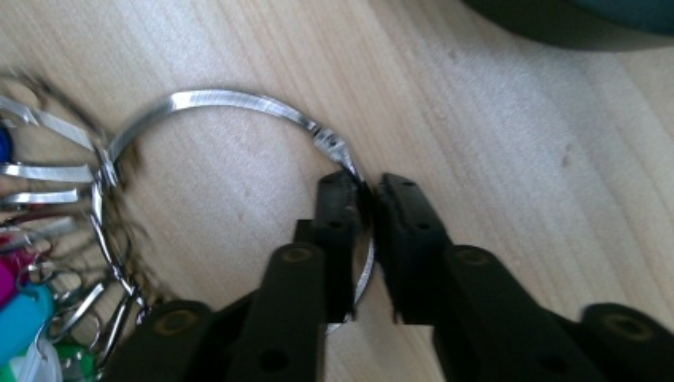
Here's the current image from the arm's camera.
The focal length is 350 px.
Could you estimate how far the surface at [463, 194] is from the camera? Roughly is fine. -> About 11 centimeters.
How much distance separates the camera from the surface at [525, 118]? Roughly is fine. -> About 10 centimeters.
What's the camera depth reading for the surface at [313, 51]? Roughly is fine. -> About 10 centimeters.
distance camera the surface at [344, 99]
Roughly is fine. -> About 10 centimeters.
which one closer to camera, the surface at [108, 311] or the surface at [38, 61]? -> The surface at [38, 61].
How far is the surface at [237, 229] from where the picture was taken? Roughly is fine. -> About 11 centimeters.
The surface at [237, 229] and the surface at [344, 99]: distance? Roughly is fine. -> About 5 centimeters.
